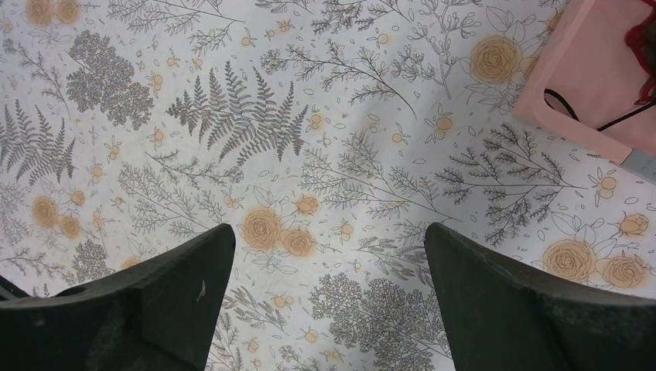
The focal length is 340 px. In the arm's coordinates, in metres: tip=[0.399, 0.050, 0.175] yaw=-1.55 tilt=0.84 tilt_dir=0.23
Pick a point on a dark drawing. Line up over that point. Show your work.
Dark drawing: at (101, 86)
Where the gripper would land: (372, 197)
Gap right in the image ≈ -0.304 m
Gap up in the image ≈ 0.120 m
Image right, in the arm's axes = (cos(yaw), sin(yaw)) = (cos(-1.55), sin(-1.55)) = (0.021, -1.000)
Image up, in the arm's axes = (-sin(yaw), cos(yaw)) = (1.000, 0.021)
Move = gap right * image right + gap up * image up = -0.304 * (0.021, -1.000) + 0.120 * (1.000, 0.021) = (0.114, 0.307) m
Target = tip + move = (0.399, 0.050) + (0.114, 0.307) = (0.513, 0.357) m
Length of the move = sqrt(0.114^2 + 0.307^2) = 0.327 m
Lined up to begin with (within 0.02 m)? 0.327 >= 0.02, so no
